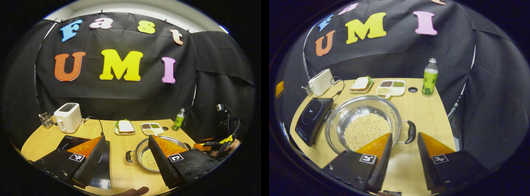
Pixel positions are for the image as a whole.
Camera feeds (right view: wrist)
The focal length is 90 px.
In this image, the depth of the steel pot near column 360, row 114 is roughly 349 millimetres.
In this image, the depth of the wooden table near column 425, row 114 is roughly 350 millimetres.
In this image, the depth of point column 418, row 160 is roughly 197 millimetres.
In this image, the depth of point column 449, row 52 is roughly 535 millimetres.
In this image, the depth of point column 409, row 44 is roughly 546 millimetres.
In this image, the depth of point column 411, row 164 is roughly 188 millimetres.
